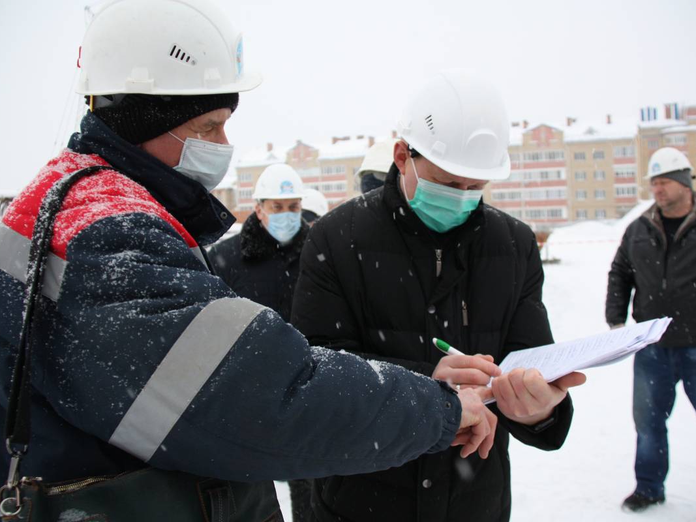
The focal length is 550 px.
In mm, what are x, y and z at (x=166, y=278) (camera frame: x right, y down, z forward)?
(-337, 33, 1011)

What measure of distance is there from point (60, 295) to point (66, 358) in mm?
117

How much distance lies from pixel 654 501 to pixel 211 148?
178 inches

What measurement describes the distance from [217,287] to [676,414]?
6.60 metres

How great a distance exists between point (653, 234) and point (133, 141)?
454 cm

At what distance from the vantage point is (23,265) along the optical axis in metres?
1.08

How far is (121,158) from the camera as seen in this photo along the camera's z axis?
131 centimetres

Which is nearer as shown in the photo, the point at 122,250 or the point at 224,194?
the point at 122,250

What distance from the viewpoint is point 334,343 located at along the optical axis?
2.05 meters

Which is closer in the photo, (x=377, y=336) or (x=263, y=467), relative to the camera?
(x=263, y=467)

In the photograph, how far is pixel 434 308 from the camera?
206 cm

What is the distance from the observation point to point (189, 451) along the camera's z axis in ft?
3.37

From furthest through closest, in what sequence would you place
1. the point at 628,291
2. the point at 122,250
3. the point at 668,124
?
the point at 668,124, the point at 628,291, the point at 122,250

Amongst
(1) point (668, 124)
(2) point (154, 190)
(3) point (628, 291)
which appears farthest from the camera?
(1) point (668, 124)

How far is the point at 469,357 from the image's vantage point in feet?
5.92

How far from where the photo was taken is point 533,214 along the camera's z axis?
62.9 m

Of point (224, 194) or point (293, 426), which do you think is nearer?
point (293, 426)

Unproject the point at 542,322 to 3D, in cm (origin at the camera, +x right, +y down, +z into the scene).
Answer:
(79, 25, 221)

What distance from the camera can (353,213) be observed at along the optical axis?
227 centimetres

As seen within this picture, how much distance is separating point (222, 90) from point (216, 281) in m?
0.65

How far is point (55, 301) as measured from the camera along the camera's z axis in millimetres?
1033

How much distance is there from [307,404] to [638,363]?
175 inches

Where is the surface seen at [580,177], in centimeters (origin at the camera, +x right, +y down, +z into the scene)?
(2648, -953, 6192)
